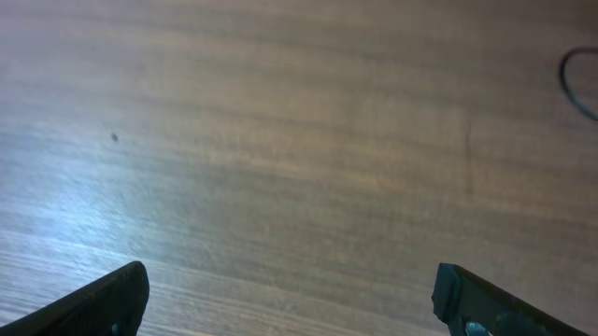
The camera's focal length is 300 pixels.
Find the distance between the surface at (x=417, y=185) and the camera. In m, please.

about 0.243 m

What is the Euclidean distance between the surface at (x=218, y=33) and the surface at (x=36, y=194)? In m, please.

about 0.225 m

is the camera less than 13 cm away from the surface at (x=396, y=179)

no

